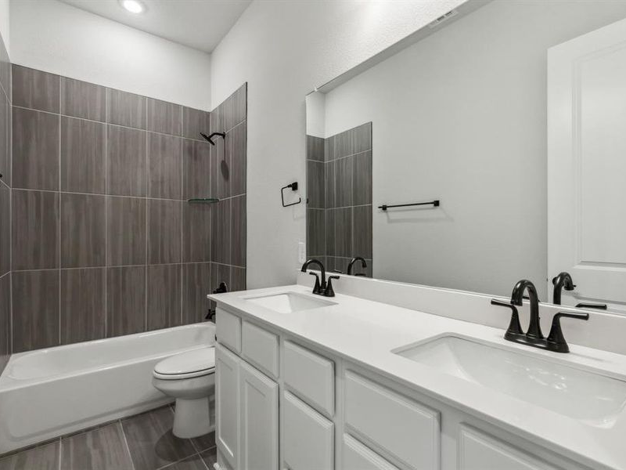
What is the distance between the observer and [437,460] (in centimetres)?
66

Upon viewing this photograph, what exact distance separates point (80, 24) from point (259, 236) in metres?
2.14

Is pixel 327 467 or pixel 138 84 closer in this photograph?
pixel 327 467

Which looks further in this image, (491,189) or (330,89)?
(330,89)

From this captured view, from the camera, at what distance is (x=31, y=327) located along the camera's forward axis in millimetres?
2318

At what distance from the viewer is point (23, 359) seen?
2.21 m

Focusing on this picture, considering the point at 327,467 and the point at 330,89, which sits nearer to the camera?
the point at 327,467

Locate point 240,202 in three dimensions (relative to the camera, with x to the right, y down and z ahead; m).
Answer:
(-0.59, -0.26, 2.66)

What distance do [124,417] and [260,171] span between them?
194 centimetres

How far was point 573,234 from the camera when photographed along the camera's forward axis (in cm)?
91

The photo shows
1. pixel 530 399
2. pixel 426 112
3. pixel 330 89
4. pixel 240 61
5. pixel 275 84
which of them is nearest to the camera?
pixel 530 399

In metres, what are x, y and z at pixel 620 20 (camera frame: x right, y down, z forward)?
(0.79, -0.55, 0.84)

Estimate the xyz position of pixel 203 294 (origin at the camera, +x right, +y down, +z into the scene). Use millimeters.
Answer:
(-1034, 559, 3102)

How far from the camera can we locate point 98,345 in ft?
8.24

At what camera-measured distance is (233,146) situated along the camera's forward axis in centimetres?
278

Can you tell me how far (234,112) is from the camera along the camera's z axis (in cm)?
275

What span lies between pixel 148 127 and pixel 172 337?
5.94 feet

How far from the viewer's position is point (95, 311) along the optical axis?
2568mm

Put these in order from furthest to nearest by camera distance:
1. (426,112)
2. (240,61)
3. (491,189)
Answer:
(240,61) → (426,112) → (491,189)

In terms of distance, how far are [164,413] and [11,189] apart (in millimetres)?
1870

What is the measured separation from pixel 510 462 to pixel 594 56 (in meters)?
1.01

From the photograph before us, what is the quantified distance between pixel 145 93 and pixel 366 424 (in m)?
3.04

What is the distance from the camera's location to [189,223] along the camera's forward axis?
3.03 meters
